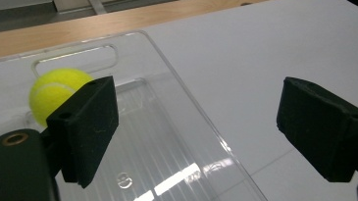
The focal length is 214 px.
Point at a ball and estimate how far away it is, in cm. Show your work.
Pixel: (55, 90)
Edges: (32, 111), (74, 69)
Size in the image = √((74 - 32)² + (111 - 69)²) = 59 px
True size ≈ 5.2 cm
Distance = focal length · true size / size in the image = 214 · 5.2 / 59 = 18.9 cm
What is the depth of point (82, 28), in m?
0.389
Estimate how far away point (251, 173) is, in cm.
23.2
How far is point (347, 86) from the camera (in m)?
0.342
